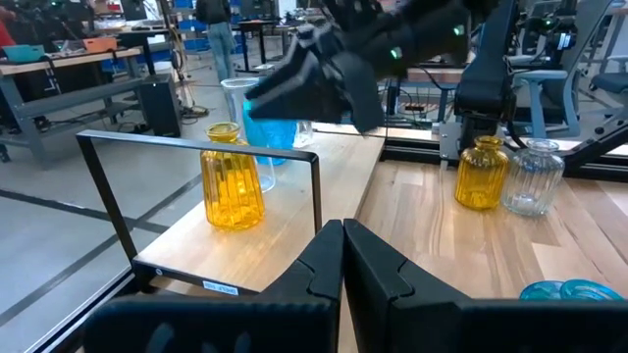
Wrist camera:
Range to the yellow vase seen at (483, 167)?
16.9 inches
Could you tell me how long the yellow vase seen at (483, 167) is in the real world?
4.0 inches
